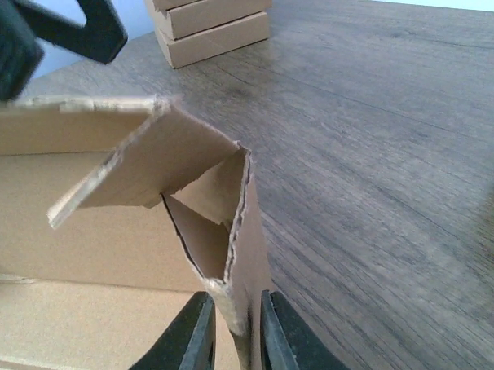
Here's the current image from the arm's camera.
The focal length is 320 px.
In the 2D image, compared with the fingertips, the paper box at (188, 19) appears higher.
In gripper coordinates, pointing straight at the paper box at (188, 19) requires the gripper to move up.
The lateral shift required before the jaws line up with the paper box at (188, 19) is 5.8cm to the left.
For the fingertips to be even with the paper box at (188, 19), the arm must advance 35.7cm.
